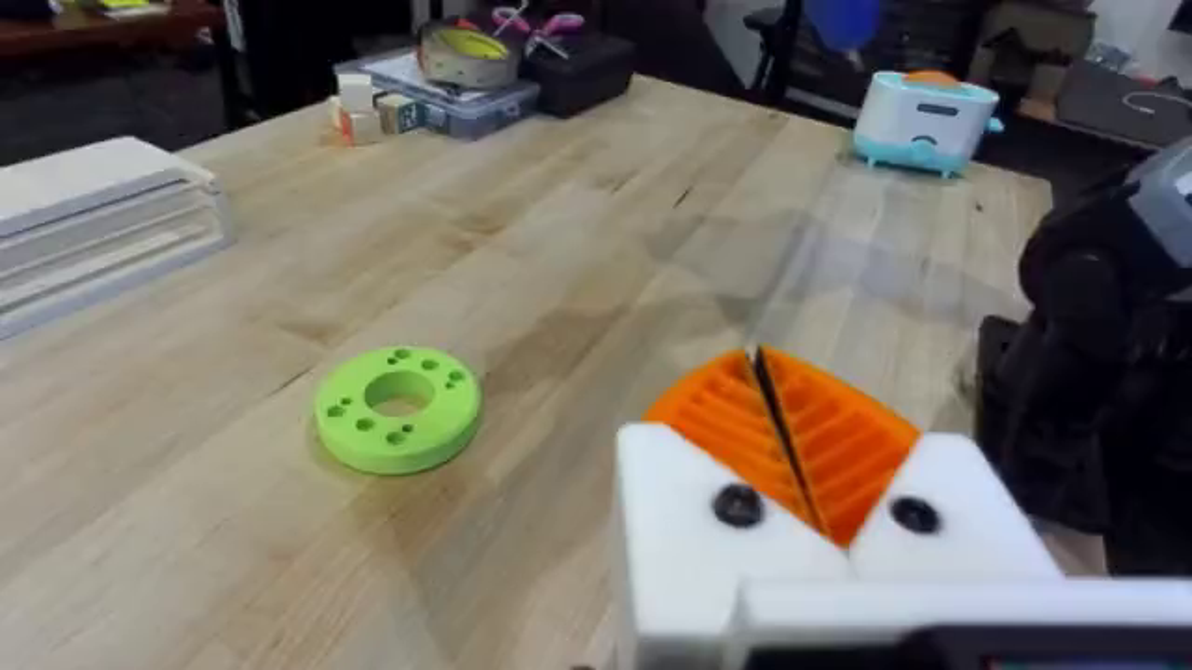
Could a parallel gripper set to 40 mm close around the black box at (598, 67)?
No.
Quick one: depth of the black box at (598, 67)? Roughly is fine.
Approx. 804 mm.
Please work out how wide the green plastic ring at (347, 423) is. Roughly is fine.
Approx. 84 mm.
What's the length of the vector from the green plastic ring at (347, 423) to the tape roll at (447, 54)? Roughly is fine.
Approx. 492 mm.
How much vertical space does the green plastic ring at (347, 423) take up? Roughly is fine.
Approx. 20 mm.
